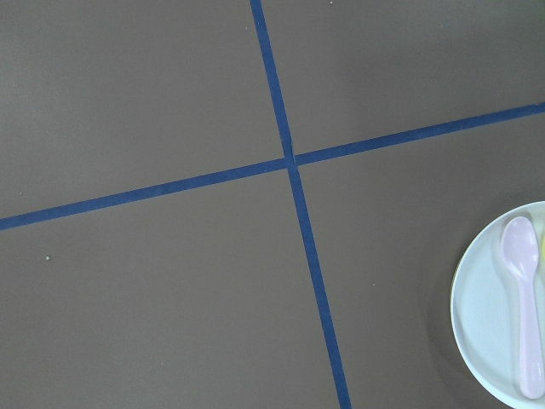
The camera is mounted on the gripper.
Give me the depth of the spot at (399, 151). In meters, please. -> The spot at (399, 151) is at a depth of 0.393 m.
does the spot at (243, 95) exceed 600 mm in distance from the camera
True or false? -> False
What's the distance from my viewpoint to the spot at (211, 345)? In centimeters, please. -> The range from the camera to the spot at (211, 345) is 38.0 cm.
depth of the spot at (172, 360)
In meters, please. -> Relative to the camera, the spot at (172, 360) sits at a depth of 0.378 m.
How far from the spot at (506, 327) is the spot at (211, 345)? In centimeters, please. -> The distance separating the spot at (211, 345) and the spot at (506, 327) is roughly 26.7 cm.
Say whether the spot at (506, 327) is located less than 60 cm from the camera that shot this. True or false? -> True
